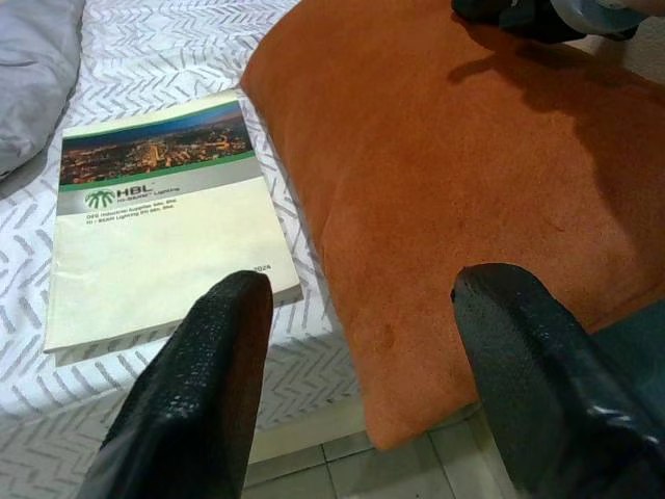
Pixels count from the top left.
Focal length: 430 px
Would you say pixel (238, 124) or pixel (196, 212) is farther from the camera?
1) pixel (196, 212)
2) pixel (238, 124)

2

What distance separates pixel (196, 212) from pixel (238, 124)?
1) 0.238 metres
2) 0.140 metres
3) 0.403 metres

2

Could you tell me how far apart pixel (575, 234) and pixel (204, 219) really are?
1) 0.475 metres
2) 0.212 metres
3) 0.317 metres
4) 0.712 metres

3

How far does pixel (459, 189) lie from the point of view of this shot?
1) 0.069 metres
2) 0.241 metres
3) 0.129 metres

2

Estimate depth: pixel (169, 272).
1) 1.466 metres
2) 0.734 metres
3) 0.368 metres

3

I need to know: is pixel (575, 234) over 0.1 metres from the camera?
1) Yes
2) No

1

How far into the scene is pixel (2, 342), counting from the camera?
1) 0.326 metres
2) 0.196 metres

1

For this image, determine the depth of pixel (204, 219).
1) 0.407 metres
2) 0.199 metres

1

